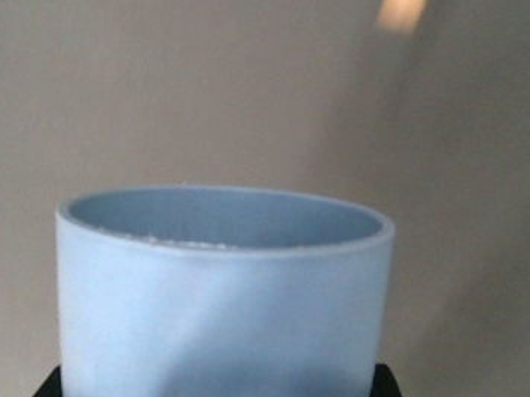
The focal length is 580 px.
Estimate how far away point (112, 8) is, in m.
0.504
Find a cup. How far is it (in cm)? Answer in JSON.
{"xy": [222, 307], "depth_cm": 9.8}
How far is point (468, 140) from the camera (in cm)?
55.4
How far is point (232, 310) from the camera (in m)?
0.098
